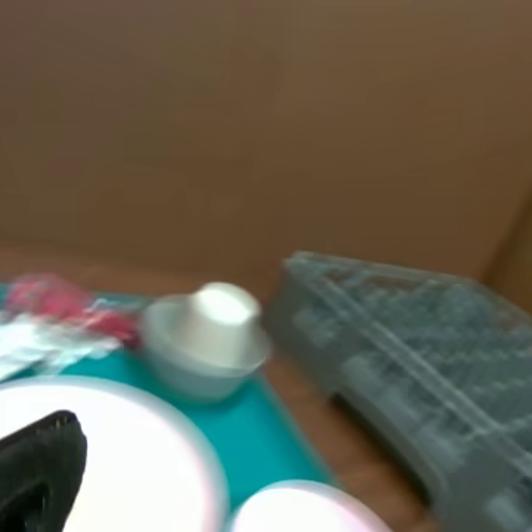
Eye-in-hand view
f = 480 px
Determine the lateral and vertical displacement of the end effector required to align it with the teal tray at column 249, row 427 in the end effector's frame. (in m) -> 0.059 to the left; 0.243 down
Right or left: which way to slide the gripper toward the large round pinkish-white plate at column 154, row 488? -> left
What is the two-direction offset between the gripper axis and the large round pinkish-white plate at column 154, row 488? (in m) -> 0.110 to the left; 0.208 down
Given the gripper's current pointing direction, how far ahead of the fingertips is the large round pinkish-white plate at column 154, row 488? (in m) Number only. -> 0.157
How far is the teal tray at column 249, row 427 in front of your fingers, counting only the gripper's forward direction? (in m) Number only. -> 0.250
